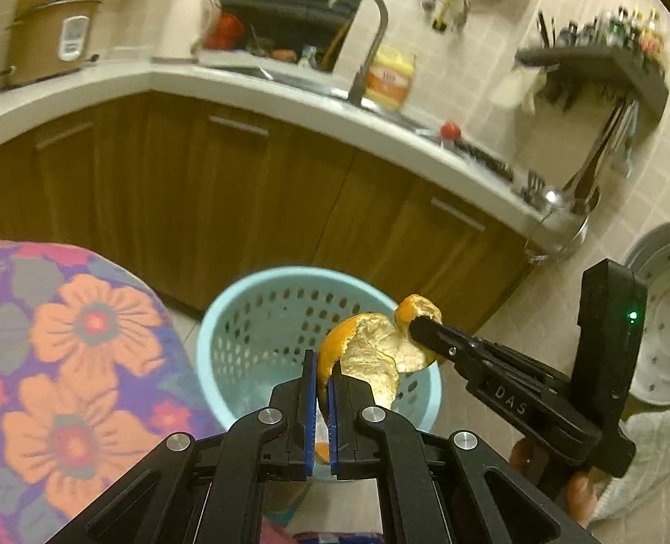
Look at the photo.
Query: depth of the pale blue perforated basket at (228, 313)
Use a full sentence.
Result: From the lens, the pale blue perforated basket at (228, 313) is about 0.313m away.
Query: depth of the spot at (109, 341)
Use a full sentence.
Result: From the lens, the spot at (109, 341) is about 0.157m away.
Query: depth of the spot at (458, 263)
Use a full sentence.
Result: From the lens, the spot at (458, 263) is about 0.655m away.
